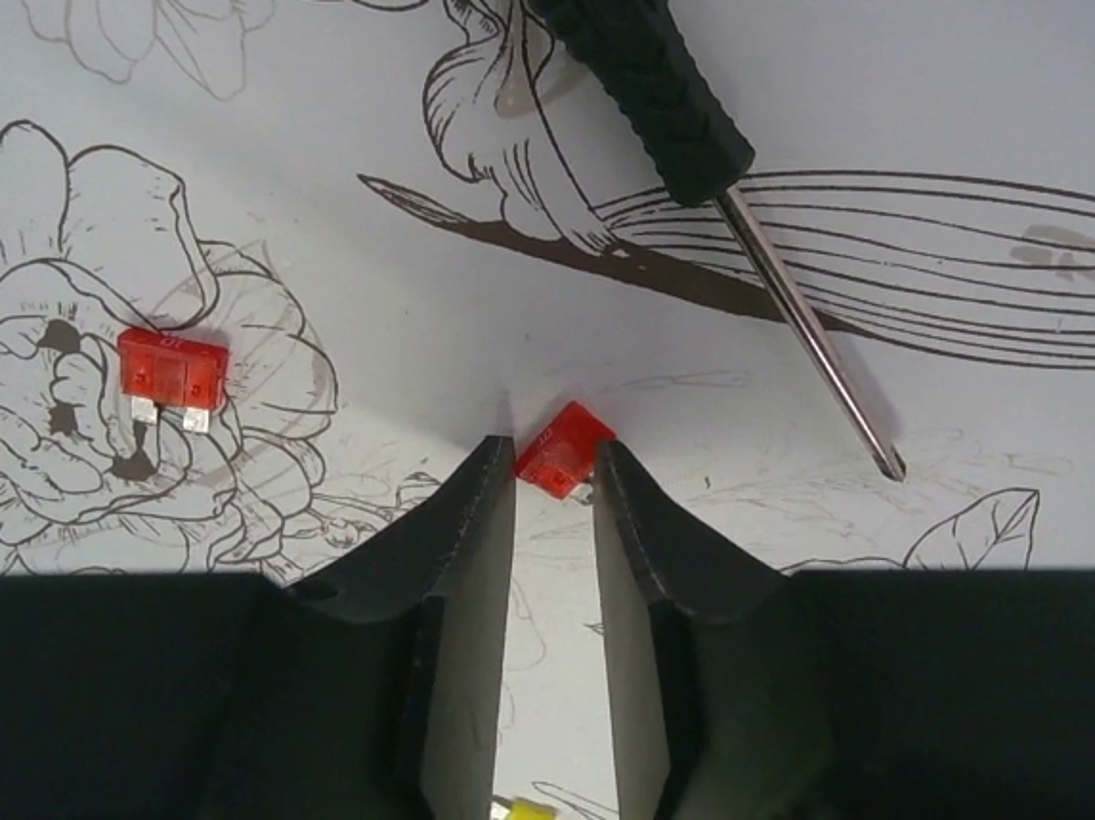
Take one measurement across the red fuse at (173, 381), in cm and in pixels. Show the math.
Real size ≈ 1.9 cm
Endpoints: (121, 371), (221, 390)
Size in pixels = √((221 - 121)² + (390 - 371)²) = 102 px
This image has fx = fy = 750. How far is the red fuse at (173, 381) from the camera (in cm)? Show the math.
Distance = focal length · real size / size in pixels = 750 · 1.9 / 102 = 14.0 cm
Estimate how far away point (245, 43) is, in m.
0.125
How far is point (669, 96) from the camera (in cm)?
11.8
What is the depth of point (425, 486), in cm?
15.6
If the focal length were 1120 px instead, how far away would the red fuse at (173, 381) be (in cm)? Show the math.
Distance = focal length · real size / size in pixels = 1120 · 1.9 / 102 = 20.9 cm
